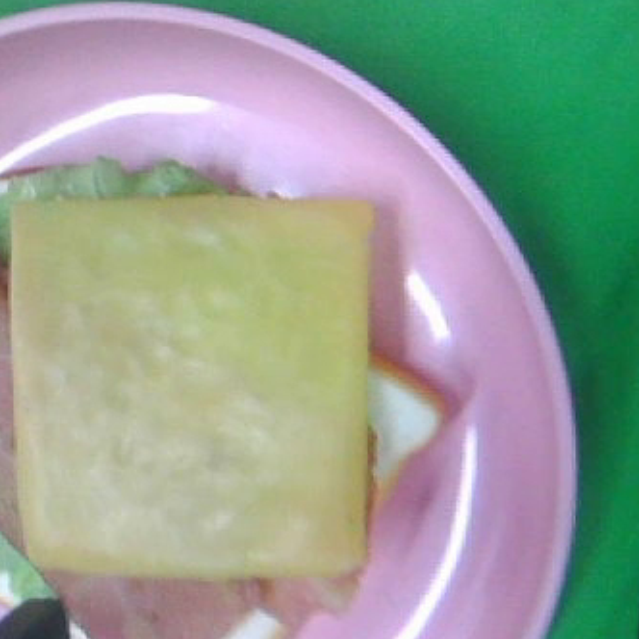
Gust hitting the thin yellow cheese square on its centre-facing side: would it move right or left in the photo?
left

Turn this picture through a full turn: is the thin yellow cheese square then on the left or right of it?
left

